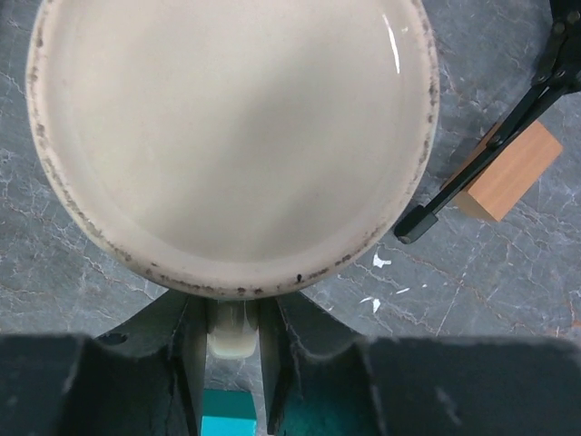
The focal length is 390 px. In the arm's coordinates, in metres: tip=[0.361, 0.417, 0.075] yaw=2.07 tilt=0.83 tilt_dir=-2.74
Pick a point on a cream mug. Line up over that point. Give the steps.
Cream mug: pixel (232, 115)
Going straight down, the gripper lands at: (222, 242)
Gap right in the picture ≈ -0.008 m, after correcting for the viewing angle (in raw pixels, the point is right of the landing spot)
Gap up in the picture ≈ 0.042 m
Picture right, in the arm's axes = (cos(yaw), sin(yaw)) = (cos(2.07), sin(2.07)) = (-0.479, 0.878)
Picture up, in the arm's axes = (-sin(yaw), cos(yaw)) = (-0.878, -0.479)
Move = gap right × picture right + gap up × picture up = -0.008 × (-0.479, 0.878) + 0.042 × (-0.878, -0.479) = (-0.033, -0.027) m
Goal = tip + move = (0.361, 0.417) + (-0.033, -0.027) = (0.328, 0.390) m
Distance to move = √((-0.033)² + (-0.027)²) = 0.043 m
Lined up before the move (within 0.02 m)? 0.043 ≥ 0.02, so no
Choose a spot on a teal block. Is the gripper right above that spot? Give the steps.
Teal block: pixel (227, 406)
Going straight down, the gripper lands at: (222, 242)
Gap right in the picture ≈ 0.002 m
Gap up in the picture ≈ -0.084 m
Picture right, in the arm's axes = (cos(yaw), sin(yaw)) = (cos(2.07), sin(2.07)) = (-0.479, 0.878)
Picture up, in the arm's axes = (-sin(yaw), cos(yaw)) = (-0.878, -0.479)
Move = gap right × picture right + gap up × picture up = 0.002 × (-0.479, 0.878) + (-0.084) × (-0.878, -0.479) = (0.073, 0.042) m
Goal = tip + move = (0.361, 0.417) + (0.073, 0.042) = (0.434, 0.459) m
Distance to move = √(0.073² + 0.042²) = 0.084 m
Lined up (within 0.02 m)? 0.084 ≥ 0.02, so no
